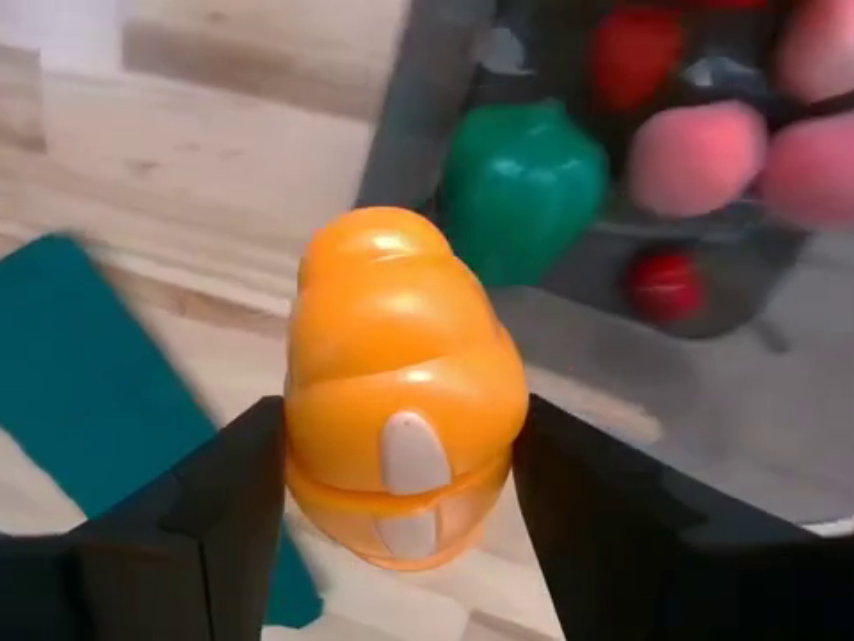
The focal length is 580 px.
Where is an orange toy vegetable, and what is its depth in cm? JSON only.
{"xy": [402, 381], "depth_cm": 8.6}
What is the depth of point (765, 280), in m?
0.188
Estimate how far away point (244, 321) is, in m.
0.263
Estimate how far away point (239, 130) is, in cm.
22.6
